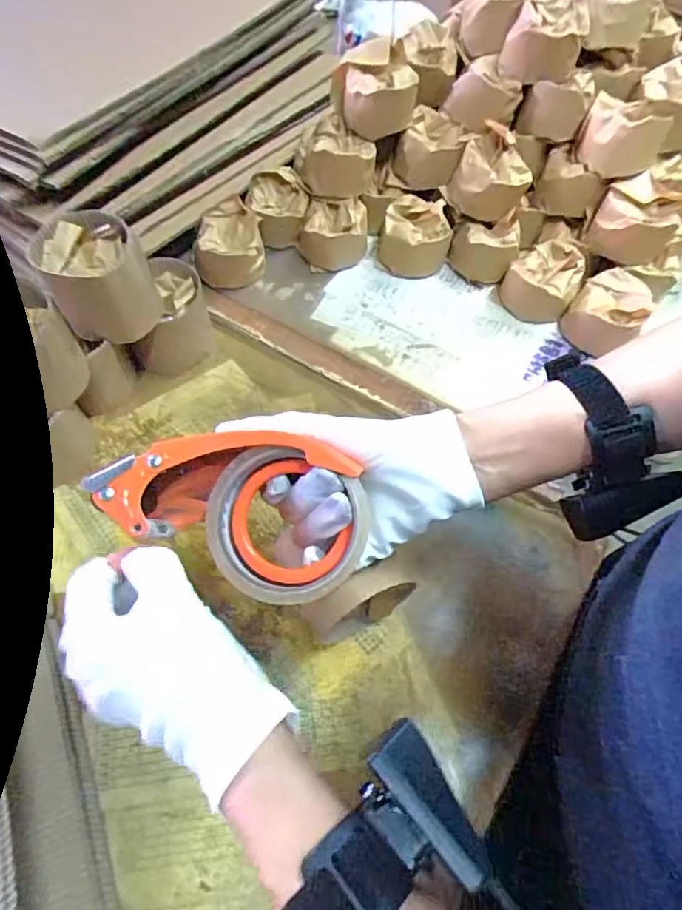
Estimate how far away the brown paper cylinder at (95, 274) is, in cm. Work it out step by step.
Opposite edges: (63, 212), (134, 343)
Actual size ≈ 12.4 cm
Size in the image = √((134 − 63)² + (343 − 212)²) = 149 px
Focal length ≈ 550 px
Distance from the camera = focal length × actual size ÷ size in the image = 550 × 12.4 ÷ 149 = 45.8 cm
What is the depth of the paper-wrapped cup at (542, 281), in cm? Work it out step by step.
Opposite edges: (570, 242), (515, 318)
Actual size ≈ 10.2 cm
Size in the image = √((570 − 515)² + (318 − 242)²) = 94 px
Distance from the camera = focal length × actual size ÷ size in the image = 550 × 10.2 ÷ 94 = 59.7 cm
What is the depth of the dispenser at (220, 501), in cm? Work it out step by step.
Opposite edges: (111, 464), (346, 580)
Actual size ≈ 16.0 cm
Size in the image = √((346 − 111)² + (580 − 464)²) = 262 px
Distance from the camera = focal length × actual size ÷ size in the image = 550 × 16.0 ÷ 262 = 33.6 cm
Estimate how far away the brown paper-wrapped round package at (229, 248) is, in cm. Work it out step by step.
Opposite edges: (233, 195), (232, 290)
Actual size ≈ 10.4 cm
Size in the image = √((233 − 232)² + (290 − 195)²) = 95 px
Distance from the camera = focal length × actual size ÷ size in the image = 550 × 10.4 ÷ 95 = 60.2 cm
